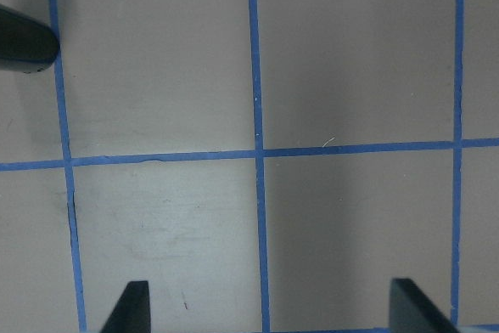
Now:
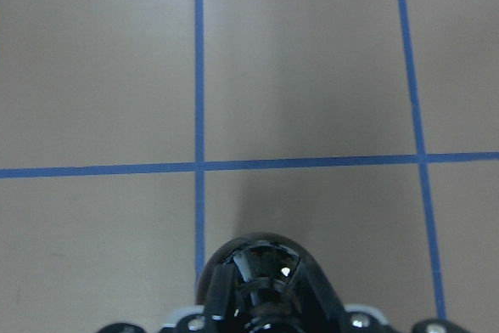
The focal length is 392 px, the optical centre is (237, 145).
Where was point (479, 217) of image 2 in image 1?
[299, 5]
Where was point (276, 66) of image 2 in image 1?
out of view
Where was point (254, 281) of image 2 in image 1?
out of view
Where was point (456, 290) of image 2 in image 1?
[271, 69]
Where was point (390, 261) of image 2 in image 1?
[216, 45]
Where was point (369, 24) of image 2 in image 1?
out of view
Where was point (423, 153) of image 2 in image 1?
out of view
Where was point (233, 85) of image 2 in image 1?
out of view
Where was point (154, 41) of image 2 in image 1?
out of view
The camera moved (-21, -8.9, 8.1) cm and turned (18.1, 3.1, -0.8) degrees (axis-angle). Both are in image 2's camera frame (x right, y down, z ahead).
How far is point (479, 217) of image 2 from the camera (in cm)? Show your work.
Match in image 1: (299, 5)
Lens distortion: small
Without the rotation = (299, 5) rotated by (-18.1, -3.1, 0.8) degrees = (275, 136)
Disparity in x = 275 − 479 = -204 px
Pixels from centre = 275 − 237 = 38 px
Depth = (focal length × move right − pixels from centre × move ahead) ÷ disparity = (392 × (-21) − 38 × 8.1) ÷ (-204) = (-8232 − 307.8) ÷ (-204) = -8539.8 ÷ (-204) = 41.9 cm
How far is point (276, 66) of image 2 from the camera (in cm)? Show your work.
Match in image 1: out of view, so can't triangulate
Depth by eye ≈ 44.8 cm
